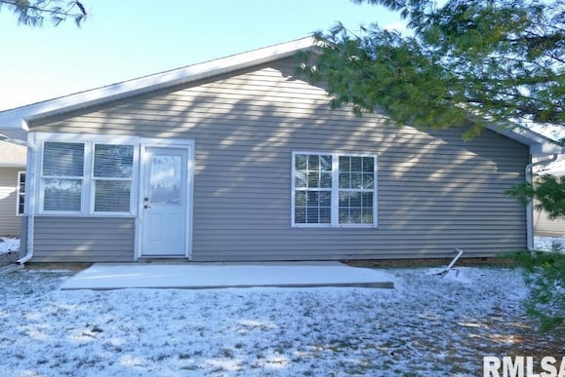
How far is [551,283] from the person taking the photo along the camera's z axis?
10.8 feet

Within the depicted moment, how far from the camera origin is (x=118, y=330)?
4.28 m

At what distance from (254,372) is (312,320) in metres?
1.51

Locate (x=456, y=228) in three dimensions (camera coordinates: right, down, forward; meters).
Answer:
(3.55, 0.82, 9.41)

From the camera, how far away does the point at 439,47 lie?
144 inches

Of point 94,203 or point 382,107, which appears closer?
point 382,107

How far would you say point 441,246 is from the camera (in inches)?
366

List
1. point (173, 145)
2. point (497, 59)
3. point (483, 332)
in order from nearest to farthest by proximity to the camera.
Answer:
point (497, 59), point (483, 332), point (173, 145)

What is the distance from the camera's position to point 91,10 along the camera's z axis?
3731 millimetres

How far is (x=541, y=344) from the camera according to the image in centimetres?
434

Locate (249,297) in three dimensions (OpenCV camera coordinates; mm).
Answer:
(-410, 1348, 5628)

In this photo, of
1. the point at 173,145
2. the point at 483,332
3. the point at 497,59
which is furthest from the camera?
the point at 173,145

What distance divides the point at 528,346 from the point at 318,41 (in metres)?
3.45

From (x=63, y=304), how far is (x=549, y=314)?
4779 mm

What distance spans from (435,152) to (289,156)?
312 cm

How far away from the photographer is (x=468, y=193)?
950 centimetres

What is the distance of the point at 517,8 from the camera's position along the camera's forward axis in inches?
152

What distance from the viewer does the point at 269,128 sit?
842cm

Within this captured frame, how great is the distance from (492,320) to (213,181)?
4.94 m

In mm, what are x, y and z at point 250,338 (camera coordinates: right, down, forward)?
(-295, 1372, 4173)

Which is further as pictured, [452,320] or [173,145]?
[173,145]

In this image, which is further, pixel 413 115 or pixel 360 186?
pixel 360 186

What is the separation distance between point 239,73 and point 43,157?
144 inches
